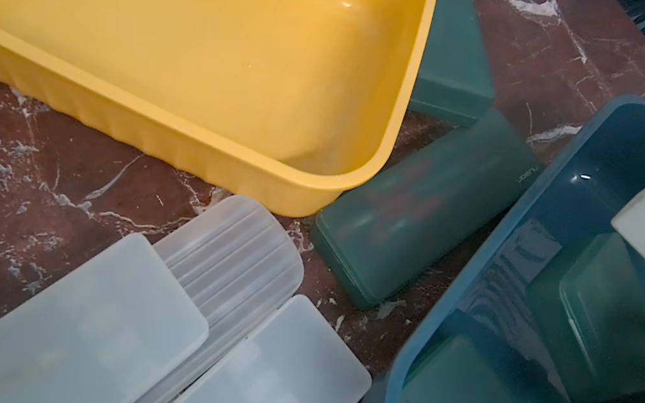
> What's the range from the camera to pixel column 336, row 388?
24.5 cm
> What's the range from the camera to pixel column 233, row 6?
37.7 cm
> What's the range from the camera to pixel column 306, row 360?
24.8 cm
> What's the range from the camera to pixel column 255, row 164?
23.5 cm
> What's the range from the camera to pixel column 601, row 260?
26.4 cm
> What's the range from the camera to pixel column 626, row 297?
26.6 cm
